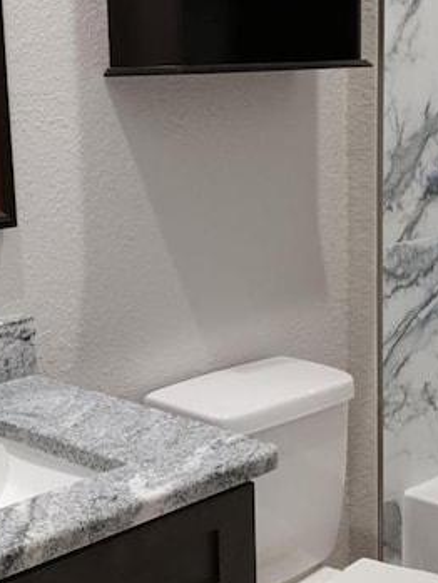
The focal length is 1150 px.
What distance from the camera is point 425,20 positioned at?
2.50m

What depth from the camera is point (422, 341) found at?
2626 millimetres

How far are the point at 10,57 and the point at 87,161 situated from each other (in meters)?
0.24

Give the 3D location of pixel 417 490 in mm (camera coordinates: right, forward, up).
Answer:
(445, 2638, -447)

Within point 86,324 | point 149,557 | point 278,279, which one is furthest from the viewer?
point 278,279

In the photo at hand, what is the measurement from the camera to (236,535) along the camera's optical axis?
1.55m

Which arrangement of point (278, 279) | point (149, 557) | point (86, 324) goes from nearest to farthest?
point (149, 557) → point (86, 324) → point (278, 279)

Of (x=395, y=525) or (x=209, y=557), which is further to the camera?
(x=395, y=525)

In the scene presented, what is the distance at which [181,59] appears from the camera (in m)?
1.88

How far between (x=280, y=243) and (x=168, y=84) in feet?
1.50

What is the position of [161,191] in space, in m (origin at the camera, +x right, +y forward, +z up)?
(-0.11, 2.11, 0.19)

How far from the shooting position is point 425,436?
2.66 metres

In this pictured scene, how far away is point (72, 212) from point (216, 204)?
1.18 ft

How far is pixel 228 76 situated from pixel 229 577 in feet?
3.38

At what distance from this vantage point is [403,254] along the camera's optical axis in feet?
8.36

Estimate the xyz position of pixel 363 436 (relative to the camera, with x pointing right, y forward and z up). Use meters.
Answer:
(0.32, 2.57, -0.32)

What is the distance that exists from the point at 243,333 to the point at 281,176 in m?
0.33

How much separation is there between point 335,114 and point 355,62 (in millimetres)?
298

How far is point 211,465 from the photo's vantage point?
1.50m

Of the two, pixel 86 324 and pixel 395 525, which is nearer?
pixel 86 324

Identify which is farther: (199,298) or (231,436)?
(199,298)

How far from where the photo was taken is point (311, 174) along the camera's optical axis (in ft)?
7.97

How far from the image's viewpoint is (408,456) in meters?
2.63
